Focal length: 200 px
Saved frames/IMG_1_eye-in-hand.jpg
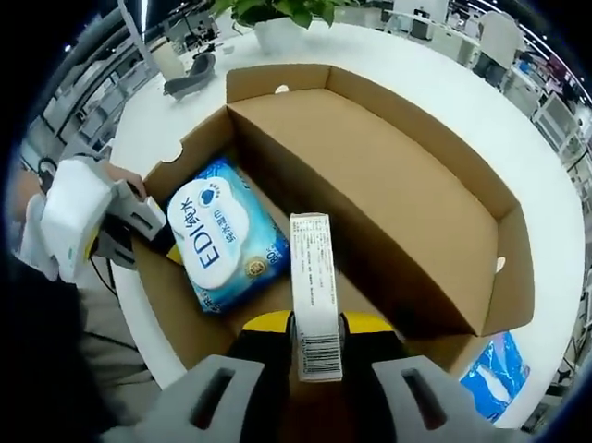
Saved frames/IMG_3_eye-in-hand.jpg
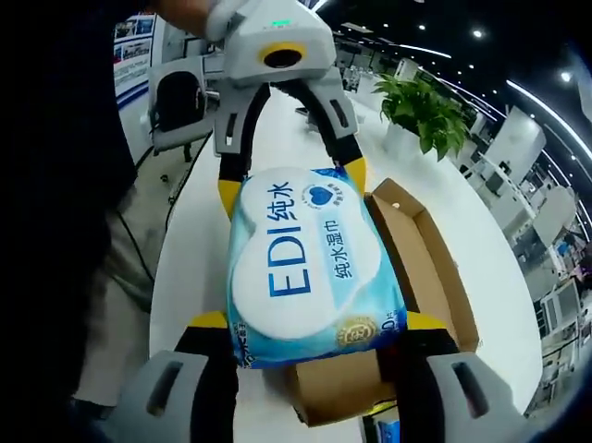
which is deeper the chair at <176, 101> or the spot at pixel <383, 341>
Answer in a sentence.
It would be the chair at <176, 101>.
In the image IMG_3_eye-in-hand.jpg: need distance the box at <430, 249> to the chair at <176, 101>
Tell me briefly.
About 151.1 centimeters apart.
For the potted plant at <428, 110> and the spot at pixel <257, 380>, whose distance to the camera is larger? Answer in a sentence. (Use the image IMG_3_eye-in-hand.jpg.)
The more distant is the potted plant at <428, 110>.
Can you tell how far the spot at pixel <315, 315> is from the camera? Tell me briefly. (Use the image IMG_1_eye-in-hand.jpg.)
Roughly 10.9 centimeters from the viewpoint.
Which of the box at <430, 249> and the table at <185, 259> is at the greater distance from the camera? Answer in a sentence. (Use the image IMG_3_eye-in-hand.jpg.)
It would be the box.
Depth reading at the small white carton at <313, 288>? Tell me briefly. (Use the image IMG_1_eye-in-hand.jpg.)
Somewhere near 11.6 centimeters.
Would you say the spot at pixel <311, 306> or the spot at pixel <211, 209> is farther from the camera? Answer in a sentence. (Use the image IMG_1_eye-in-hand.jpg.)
That's the spot at pixel <211, 209>.
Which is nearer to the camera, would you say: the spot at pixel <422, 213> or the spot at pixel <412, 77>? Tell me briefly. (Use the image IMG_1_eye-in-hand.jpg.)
the spot at pixel <422, 213>
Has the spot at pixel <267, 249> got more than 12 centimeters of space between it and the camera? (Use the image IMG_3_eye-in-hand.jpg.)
No.
